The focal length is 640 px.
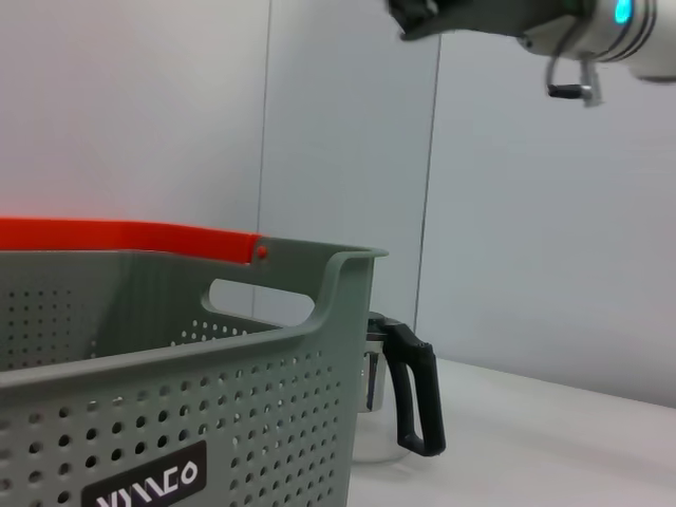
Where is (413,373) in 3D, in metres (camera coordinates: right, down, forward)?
(0.068, 0.096, 0.533)

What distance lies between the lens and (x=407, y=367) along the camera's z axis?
558mm

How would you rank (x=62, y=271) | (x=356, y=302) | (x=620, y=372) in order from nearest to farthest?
(x=356, y=302) < (x=62, y=271) < (x=620, y=372)

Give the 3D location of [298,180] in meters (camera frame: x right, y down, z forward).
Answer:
(-0.037, -0.087, 0.714)

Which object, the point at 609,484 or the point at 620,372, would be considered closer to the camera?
the point at 609,484

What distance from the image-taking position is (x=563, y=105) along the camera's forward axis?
0.863 m

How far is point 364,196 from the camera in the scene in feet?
2.721

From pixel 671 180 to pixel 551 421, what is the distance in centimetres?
34.0

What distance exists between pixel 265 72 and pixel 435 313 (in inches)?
18.93

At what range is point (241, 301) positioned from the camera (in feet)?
2.164

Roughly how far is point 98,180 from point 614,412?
2.044ft

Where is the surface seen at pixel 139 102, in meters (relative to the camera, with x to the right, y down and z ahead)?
(-0.158, -0.129, 0.536)

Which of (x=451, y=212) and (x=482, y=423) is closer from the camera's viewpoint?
(x=482, y=423)

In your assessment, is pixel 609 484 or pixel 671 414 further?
pixel 671 414

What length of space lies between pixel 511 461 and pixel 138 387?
441mm

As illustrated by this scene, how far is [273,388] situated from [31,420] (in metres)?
0.118

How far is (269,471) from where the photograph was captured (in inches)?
12.35

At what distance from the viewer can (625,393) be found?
843 millimetres

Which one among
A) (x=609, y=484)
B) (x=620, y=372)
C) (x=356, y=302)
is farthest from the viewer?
(x=620, y=372)

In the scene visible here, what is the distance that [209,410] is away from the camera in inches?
10.85

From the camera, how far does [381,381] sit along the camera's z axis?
57.7 centimetres

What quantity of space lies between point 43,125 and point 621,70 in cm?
68.9

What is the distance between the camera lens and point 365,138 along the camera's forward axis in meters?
0.816
